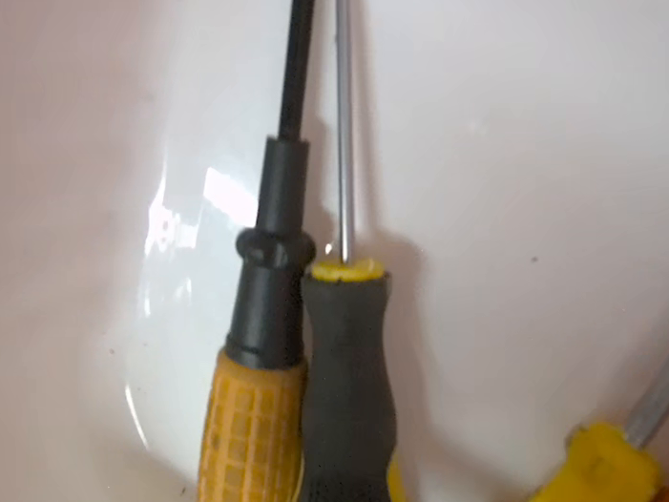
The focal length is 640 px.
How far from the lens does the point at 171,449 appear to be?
0.15 metres

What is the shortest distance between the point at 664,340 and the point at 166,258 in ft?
0.35

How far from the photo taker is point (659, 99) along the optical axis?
126mm

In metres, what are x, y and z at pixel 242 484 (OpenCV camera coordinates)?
(-0.020, 0.047, 0.138)

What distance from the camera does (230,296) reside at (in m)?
0.15

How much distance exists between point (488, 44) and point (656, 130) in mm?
36

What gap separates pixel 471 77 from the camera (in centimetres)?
13.7

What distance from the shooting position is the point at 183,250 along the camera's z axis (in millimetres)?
150

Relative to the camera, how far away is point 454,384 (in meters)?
0.14

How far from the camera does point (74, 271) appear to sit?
0.460 feet

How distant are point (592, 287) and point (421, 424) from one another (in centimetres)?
4.5

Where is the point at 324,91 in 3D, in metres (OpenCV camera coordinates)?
(-0.003, -0.033, 0.143)

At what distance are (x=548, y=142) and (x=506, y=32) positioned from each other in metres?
0.02

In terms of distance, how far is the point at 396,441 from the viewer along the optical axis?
0.14 meters

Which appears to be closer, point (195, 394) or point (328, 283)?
point (328, 283)

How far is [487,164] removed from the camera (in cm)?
13.6

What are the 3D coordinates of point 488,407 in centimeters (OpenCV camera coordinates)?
(3.2, 3.1, 13.8)

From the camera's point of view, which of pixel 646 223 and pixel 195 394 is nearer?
pixel 646 223

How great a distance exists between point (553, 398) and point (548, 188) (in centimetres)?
4.0
